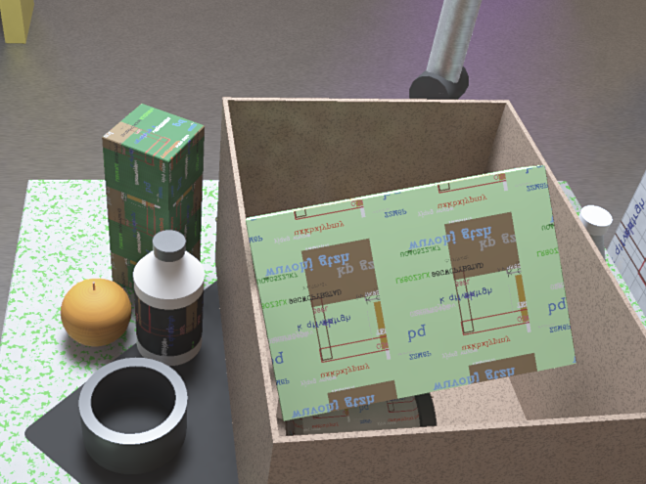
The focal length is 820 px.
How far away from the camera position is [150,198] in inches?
31.40

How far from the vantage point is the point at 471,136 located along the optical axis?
0.886 metres

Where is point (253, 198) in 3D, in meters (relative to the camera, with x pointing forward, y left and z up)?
(0.893, 0.075, 0.048)

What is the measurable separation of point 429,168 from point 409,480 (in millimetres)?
417

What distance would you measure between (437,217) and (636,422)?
0.660ft

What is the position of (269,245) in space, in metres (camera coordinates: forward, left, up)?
(0.611, 0.040, -0.003)

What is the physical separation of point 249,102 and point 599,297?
375 millimetres

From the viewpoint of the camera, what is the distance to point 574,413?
738mm

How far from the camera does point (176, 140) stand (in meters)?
0.784

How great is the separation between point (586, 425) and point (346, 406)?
172 millimetres

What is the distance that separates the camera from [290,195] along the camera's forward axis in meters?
0.899

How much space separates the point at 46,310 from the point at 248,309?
32.7 centimetres

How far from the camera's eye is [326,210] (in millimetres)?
613

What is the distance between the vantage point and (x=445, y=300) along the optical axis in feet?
2.048

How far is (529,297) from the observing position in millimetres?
629

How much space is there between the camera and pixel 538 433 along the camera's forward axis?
563mm

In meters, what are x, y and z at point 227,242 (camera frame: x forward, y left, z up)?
(0.790, 0.092, 0.000)
